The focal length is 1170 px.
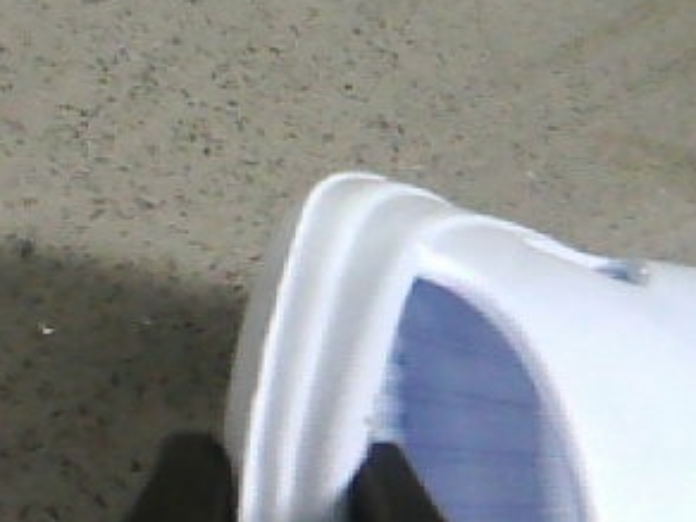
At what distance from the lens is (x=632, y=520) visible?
130 mm

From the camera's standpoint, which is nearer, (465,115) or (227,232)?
(227,232)

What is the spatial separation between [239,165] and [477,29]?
15.7 centimetres

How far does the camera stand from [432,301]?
14.2 centimetres

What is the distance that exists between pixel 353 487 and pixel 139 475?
166 mm

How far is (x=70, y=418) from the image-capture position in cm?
25.3

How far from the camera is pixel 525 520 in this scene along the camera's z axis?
13.9cm

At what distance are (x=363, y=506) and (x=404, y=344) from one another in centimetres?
4.8

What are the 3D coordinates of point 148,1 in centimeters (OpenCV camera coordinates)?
(-5.5, -7.1, 31.7)

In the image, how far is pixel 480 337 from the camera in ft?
0.460

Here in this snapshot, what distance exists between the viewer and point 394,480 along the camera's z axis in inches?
4.13

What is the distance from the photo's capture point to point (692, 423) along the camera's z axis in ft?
0.464

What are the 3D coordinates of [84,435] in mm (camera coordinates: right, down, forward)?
(-57, 38, 254)

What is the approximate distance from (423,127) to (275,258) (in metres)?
0.261

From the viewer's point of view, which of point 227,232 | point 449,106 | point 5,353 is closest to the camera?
point 5,353

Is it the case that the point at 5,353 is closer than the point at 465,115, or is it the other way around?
the point at 5,353

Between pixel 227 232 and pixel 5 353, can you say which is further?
pixel 227 232

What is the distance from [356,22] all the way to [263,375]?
0.283m

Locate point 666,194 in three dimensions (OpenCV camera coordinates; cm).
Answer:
(13.4, -2.8, 50.3)

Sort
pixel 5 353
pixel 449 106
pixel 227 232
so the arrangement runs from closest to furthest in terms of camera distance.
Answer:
pixel 5 353
pixel 227 232
pixel 449 106

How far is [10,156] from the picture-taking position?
266mm

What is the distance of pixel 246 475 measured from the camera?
0.106 metres

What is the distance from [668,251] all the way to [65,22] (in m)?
0.284
